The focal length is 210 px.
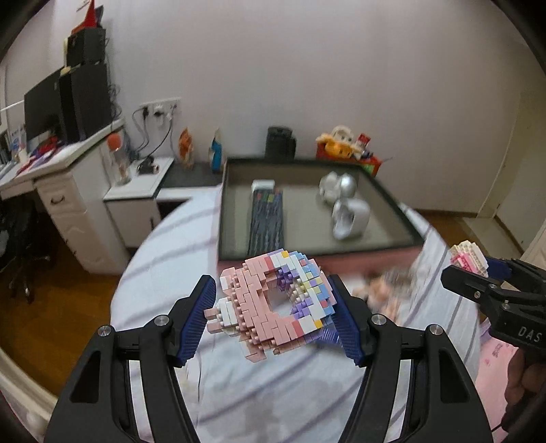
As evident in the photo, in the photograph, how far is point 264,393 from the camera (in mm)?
146

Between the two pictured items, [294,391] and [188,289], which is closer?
[294,391]

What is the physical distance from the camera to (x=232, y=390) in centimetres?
14.6

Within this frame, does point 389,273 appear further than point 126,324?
Yes

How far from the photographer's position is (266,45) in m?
0.77

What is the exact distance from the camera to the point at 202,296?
0.09m

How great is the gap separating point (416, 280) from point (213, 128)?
43.96 inches

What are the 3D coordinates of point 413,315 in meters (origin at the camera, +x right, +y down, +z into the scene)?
(0.191, 0.120, 0.208)

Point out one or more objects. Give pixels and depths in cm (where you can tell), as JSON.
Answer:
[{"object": "white striped bedsheet", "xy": [171, 252], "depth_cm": 26.1}, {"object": "remote control", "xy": [266, 218], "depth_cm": 28.7}, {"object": "dark-rimmed tray", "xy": [396, 201]}]

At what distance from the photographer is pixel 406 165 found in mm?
1296

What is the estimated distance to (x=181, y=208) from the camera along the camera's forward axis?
1.106 feet

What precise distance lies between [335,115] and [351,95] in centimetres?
16.4

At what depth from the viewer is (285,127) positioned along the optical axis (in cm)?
105.5

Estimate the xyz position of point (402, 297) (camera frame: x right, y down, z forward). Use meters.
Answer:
(0.182, 0.099, 0.230)

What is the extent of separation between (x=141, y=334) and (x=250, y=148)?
1.18m

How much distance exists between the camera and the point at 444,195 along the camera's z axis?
5.051 feet

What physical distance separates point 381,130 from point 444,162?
81.9cm

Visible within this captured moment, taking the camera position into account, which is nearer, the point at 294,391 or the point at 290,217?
the point at 294,391
